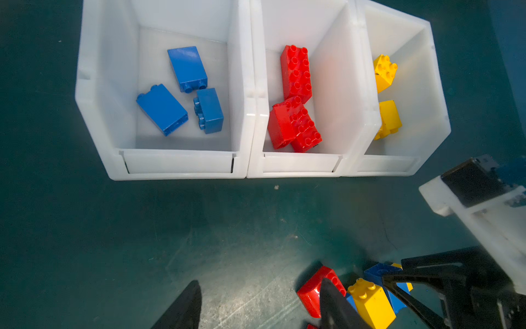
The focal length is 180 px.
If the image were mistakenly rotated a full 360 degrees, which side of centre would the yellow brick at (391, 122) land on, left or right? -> right
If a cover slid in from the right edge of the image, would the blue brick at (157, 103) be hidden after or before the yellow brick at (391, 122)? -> after
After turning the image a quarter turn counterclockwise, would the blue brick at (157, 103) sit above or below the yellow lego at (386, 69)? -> below
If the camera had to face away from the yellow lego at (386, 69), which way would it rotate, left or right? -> left
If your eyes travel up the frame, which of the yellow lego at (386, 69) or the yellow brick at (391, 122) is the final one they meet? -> the yellow lego
